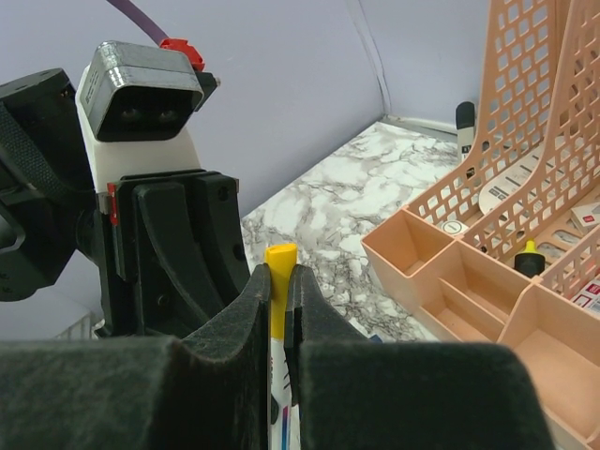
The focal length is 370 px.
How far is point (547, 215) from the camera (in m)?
0.407
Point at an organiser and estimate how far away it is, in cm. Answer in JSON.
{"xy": [459, 283], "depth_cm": 38.1}
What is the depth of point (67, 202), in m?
0.223
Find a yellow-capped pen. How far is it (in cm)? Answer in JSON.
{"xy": [279, 257], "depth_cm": 14.1}
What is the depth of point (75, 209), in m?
0.230
